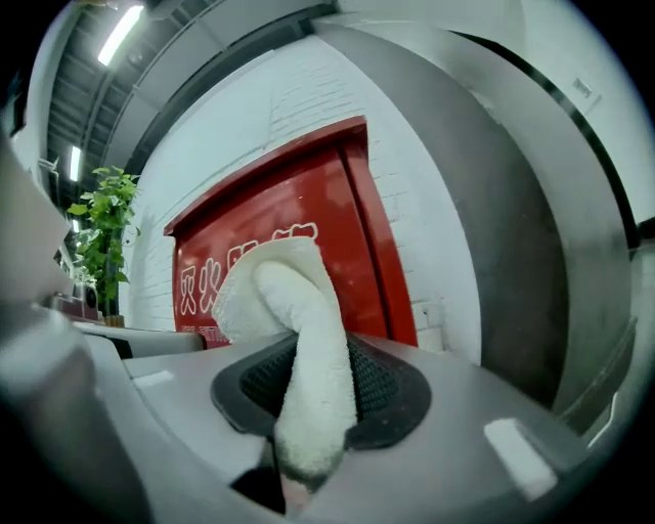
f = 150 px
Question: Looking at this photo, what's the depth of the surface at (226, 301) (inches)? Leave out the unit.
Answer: 4

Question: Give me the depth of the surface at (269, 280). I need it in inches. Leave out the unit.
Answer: 4

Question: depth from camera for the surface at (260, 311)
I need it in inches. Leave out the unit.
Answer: 4

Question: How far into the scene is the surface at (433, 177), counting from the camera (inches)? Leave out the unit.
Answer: 12

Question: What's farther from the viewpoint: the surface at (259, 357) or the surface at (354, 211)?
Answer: surface at (354, 211)

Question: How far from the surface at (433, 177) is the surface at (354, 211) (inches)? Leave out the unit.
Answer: 14

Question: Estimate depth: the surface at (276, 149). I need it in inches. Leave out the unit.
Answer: 6

